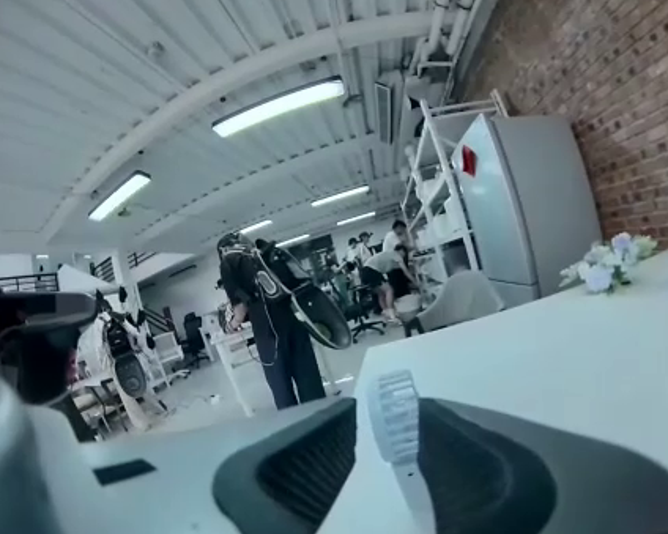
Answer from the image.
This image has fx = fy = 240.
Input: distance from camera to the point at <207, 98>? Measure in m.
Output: 1.82 meters.
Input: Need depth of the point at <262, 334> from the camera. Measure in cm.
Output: 150 centimeters.
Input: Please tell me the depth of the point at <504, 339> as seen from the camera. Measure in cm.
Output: 41 centimeters.
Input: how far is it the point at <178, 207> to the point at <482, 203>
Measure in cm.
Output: 470 centimeters.
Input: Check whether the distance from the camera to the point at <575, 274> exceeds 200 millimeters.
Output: Yep.
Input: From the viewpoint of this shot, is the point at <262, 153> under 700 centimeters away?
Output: Yep.
